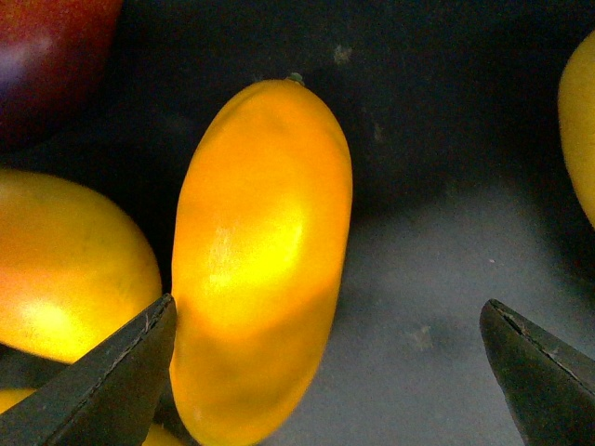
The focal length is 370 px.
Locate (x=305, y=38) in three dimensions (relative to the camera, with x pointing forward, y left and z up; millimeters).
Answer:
(153, -3, 79)

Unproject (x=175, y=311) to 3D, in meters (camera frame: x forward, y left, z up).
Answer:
(0.097, 0.032, -0.022)

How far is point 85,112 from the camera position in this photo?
163mm

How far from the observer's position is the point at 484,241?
13.7 centimetres

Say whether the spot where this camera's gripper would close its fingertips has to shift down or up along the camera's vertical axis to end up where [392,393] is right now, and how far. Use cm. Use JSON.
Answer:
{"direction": "down", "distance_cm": 3.9}

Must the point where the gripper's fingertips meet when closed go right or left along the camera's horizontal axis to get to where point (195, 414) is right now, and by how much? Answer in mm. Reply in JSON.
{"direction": "left", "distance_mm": 34}

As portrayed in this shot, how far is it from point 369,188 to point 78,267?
105 millimetres

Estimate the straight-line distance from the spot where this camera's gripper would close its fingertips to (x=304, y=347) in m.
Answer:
0.013

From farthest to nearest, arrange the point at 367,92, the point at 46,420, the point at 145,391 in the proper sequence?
the point at 367,92
the point at 145,391
the point at 46,420

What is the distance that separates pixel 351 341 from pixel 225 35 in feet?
0.452

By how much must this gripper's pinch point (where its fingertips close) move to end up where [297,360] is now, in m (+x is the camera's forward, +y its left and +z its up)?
(0.002, 0.008, -0.015)

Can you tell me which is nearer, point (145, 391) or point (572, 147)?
point (145, 391)

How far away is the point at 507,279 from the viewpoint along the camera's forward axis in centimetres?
13.5

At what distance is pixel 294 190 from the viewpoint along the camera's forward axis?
96mm

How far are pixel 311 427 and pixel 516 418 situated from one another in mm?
74

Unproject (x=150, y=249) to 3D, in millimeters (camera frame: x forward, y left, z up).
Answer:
(138, 55, -8)

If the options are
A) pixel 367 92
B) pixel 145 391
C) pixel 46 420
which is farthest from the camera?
pixel 367 92

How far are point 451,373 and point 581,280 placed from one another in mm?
58

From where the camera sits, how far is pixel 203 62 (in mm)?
160

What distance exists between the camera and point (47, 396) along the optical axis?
0.064 m

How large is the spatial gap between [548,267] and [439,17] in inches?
4.15

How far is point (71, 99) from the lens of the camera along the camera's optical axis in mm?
153

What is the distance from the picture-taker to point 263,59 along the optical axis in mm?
155

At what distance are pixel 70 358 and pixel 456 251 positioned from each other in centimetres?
13.8

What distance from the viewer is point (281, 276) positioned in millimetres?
93

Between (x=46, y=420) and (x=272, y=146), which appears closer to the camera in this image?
(x=46, y=420)
